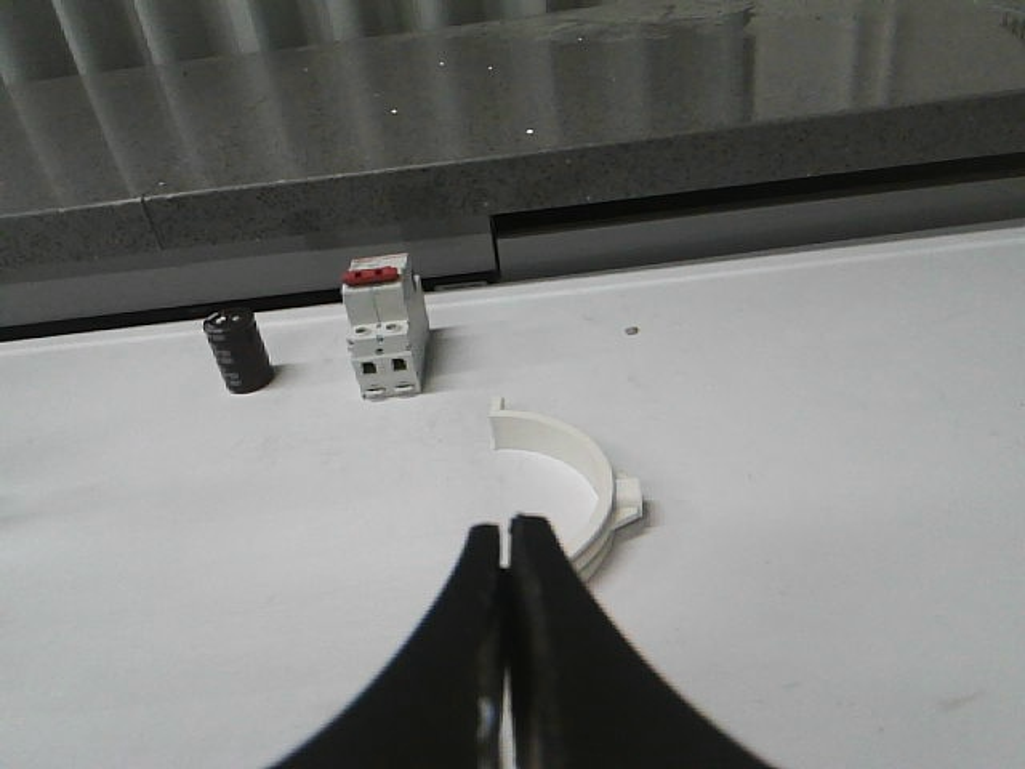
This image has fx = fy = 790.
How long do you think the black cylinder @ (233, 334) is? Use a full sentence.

At full length, the black cylinder @ (233, 334) measures close to 0.051 m.

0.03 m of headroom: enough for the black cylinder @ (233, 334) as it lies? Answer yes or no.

No

